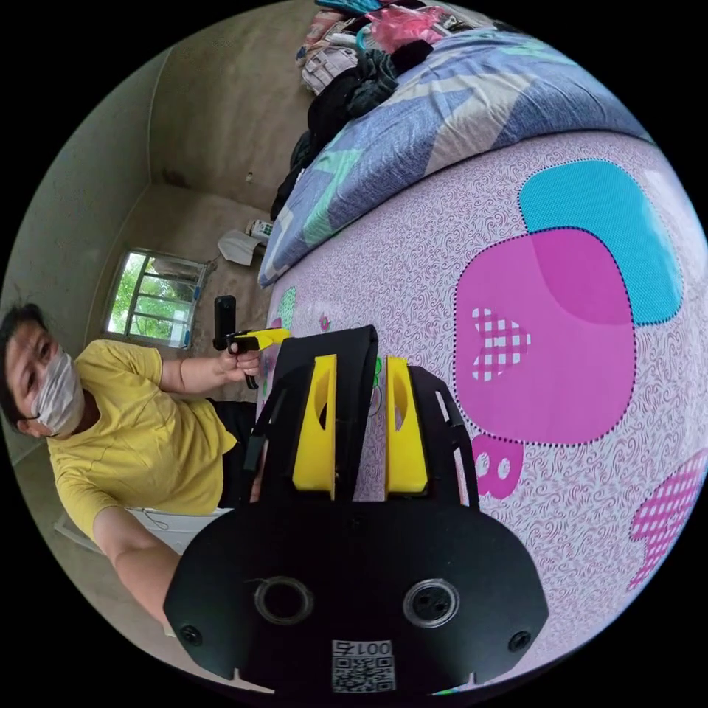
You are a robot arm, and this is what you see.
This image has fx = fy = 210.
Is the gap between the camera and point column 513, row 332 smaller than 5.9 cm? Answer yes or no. No
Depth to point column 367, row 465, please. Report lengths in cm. I'd say 21.7 cm.
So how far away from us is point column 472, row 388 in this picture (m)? I'd estimate 0.142 m.
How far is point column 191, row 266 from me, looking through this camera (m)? It's 2.152 m away.
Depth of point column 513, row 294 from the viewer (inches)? 4.8 in.
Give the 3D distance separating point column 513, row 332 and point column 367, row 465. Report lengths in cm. ~19.4 cm
